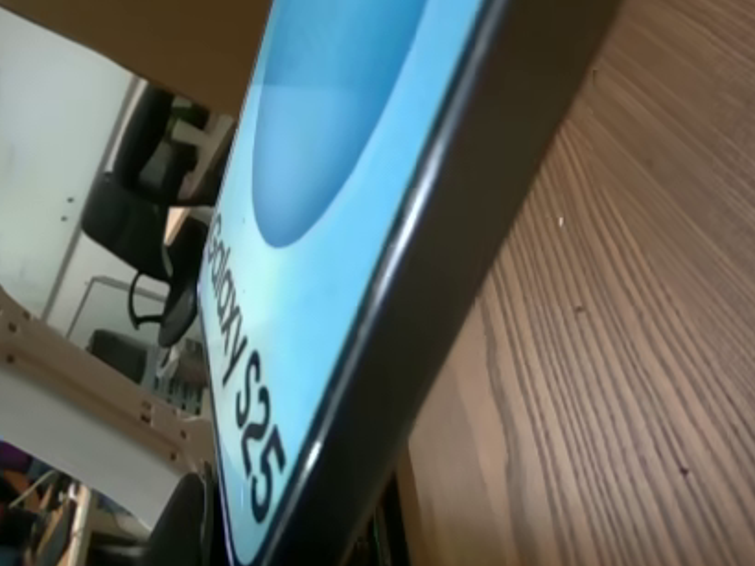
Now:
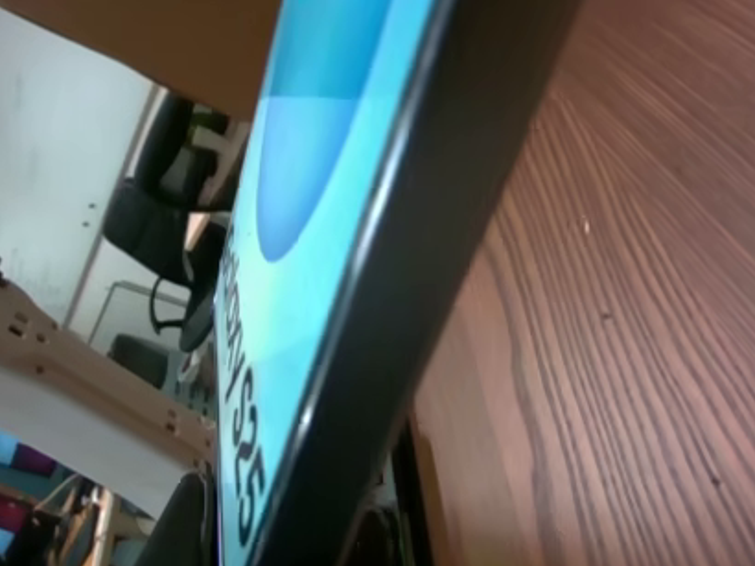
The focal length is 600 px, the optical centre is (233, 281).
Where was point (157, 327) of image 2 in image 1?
[136, 322]
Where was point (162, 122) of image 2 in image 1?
[141, 116]
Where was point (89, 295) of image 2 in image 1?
[67, 291]
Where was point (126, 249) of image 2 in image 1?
[104, 244]
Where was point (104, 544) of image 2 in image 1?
[80, 541]
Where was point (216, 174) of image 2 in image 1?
[196, 168]
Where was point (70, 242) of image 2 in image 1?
[48, 236]
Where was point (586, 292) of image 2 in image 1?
[560, 285]
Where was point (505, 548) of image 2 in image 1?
[479, 540]
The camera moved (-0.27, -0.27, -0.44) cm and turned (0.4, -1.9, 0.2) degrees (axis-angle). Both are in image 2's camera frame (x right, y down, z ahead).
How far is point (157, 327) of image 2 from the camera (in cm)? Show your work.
Same point in image 1: (136, 322)
Lens distortion: small
With the camera's turn undone = (136, 322) rotated by (-0.4, 1.9, -0.2) degrees = (156, 326)
Parallax in x = 156 − 157 = -1 px, too small to triangulate
Depth by eye ≈ 360.2 cm
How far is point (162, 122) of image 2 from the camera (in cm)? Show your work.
Same point in image 1: (141, 116)
Lens distortion: small
With the camera's turn undone = (141, 116) rotated by (-0.4, 1.9, -0.2) degrees = (161, 122)
Parallax in x = 161 − 162 = -1 px, too small to triangulate
Depth by eye ≈ 152.8 cm
